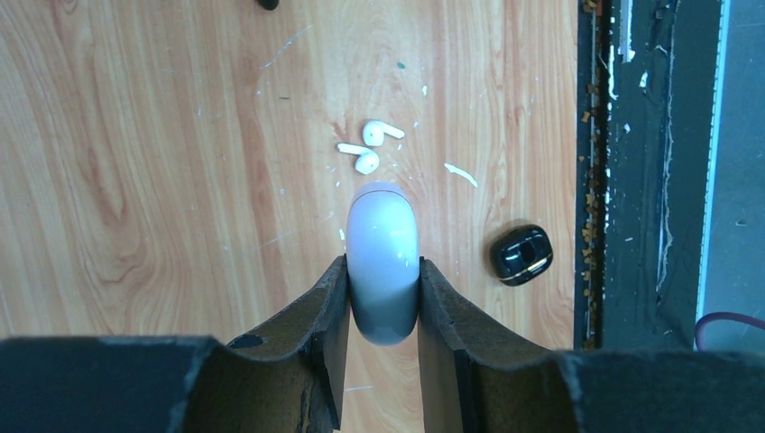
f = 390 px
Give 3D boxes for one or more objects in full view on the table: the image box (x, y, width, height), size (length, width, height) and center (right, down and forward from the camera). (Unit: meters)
black plastic object: [490, 225, 63, 61]; [0.051, 0.041, 0.023]; [0.112, 0.030, 0.325] m

